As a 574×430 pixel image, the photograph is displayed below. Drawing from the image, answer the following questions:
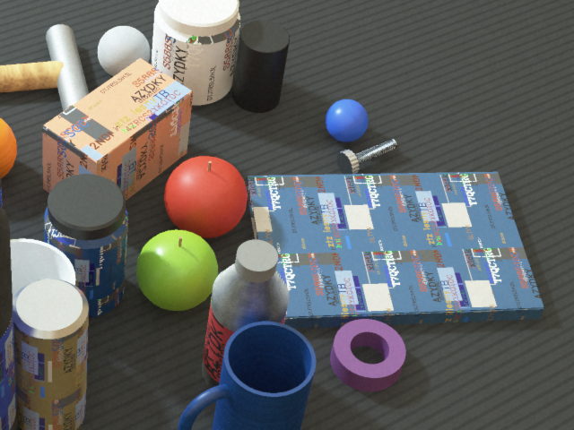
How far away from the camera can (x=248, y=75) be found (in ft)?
4.038

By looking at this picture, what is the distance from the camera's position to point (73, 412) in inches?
38.46

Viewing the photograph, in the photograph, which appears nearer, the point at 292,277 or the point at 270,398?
the point at 270,398

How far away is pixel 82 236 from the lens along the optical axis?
99.8 centimetres

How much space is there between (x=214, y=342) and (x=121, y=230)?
0.112 m

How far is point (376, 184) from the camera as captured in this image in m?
1.198

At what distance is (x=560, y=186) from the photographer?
1248 millimetres

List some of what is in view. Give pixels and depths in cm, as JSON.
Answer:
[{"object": "book", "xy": [395, 247], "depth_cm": 114.9}]

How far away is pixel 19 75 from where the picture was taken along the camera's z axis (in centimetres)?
122.2

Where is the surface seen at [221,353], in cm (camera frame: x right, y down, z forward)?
(-5.0, 10.5, 100.5)

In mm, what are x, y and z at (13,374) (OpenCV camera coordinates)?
(-189, 110, 917)

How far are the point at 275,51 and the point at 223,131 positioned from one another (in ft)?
0.300

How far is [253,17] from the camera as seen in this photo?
4.454 ft

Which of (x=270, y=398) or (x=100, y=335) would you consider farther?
(x=100, y=335)

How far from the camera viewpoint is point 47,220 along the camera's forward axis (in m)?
1.016

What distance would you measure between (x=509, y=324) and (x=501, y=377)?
0.188 feet

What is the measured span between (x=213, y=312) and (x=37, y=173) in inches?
10.73

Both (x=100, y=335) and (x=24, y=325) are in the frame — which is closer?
(x=24, y=325)
